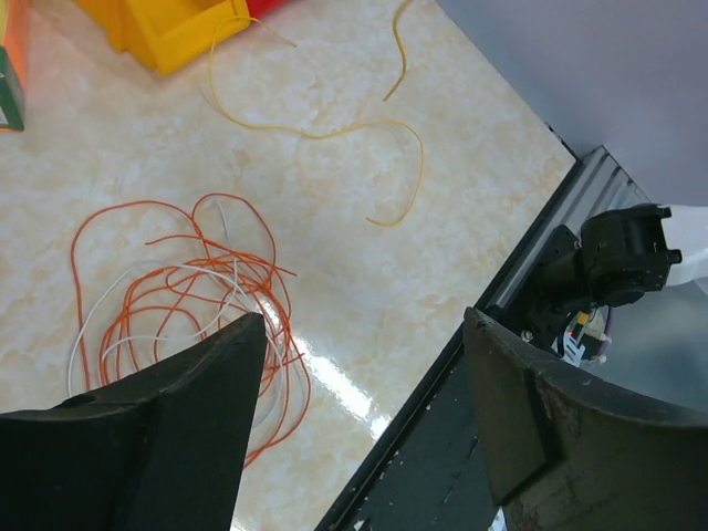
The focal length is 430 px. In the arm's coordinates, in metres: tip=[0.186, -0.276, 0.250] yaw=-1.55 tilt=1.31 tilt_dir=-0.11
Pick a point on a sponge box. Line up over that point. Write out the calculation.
Sponge box: at (18, 77)
Going straight down, the gripper lands at: (242, 395)
Offset right in the picture ≈ -0.202 m
Offset up in the picture ≈ 0.222 m
Picture right, in the arm's axes = (cos(yaw), sin(yaw)) = (cos(-1.55), sin(-1.55)) = (0.021, -1.000)
Picture up, in the arm's axes = (-sin(yaw), cos(yaw)) = (1.000, 0.021)
Move = offset right × picture right + offset up × picture up = -0.202 × (0.021, -1.000) + 0.222 × (1.000, 0.021) = (0.218, 0.207) m
New position = tip + move = (0.186, -0.276) + (0.218, 0.207) = (0.404, -0.069) m
Length of the move = √(0.218² + 0.207²) = 0.301 m
Lined up already (within 0.02 m)? 0.301 ≥ 0.02, so no
